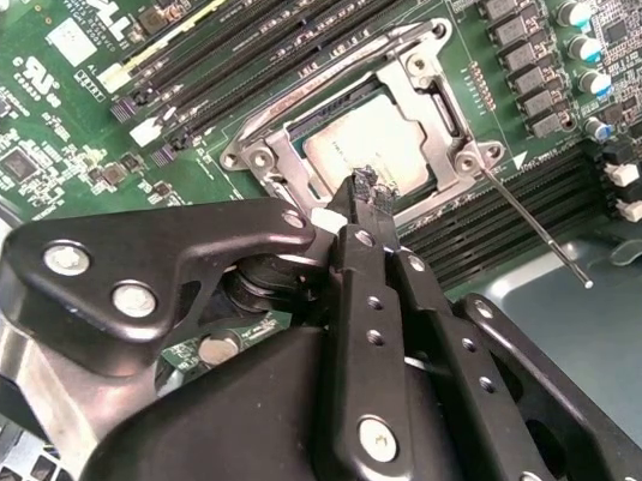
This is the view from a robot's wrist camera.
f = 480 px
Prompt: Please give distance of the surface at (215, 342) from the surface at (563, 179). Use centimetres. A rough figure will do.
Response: It's about 18 centimetres.

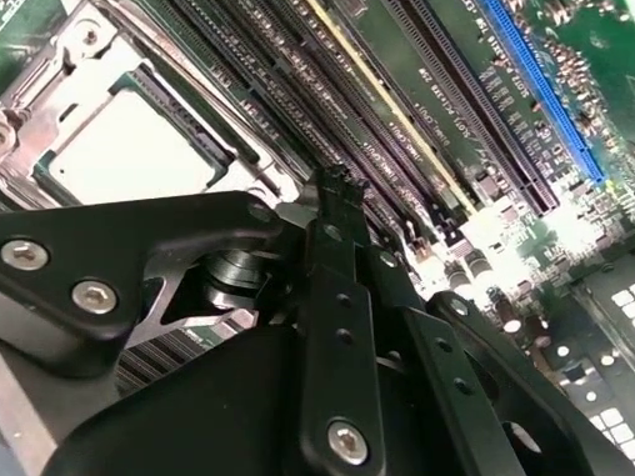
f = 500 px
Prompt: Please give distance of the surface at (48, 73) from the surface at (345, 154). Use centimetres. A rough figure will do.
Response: It's about 9 centimetres.

